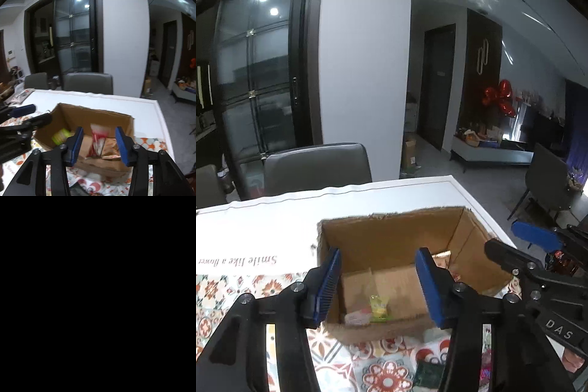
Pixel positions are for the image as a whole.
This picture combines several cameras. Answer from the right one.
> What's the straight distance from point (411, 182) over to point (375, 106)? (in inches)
About 31.5 inches apart.
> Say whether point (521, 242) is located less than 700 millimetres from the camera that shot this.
no
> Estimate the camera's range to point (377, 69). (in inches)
39.8 inches, roughly.
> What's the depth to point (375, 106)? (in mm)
Somewhere near 1164 millimetres.
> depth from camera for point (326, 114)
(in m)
Its depth is about 1.092 metres.
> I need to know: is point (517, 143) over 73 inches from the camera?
yes
